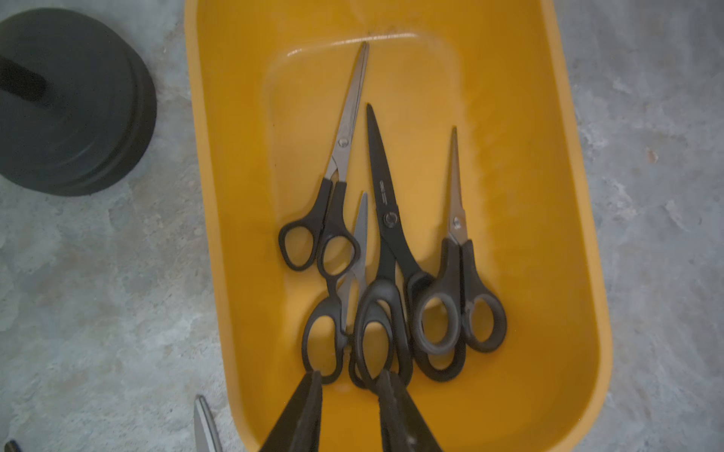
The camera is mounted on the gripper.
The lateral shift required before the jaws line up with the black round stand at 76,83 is 16.4 cm to the left.
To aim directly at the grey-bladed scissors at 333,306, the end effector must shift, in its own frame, down.
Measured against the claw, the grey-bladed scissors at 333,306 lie left.
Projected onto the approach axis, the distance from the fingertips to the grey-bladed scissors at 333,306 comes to 6.0 cm.
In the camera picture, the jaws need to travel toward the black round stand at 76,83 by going up.
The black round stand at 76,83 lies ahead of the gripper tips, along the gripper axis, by 10.8 cm.
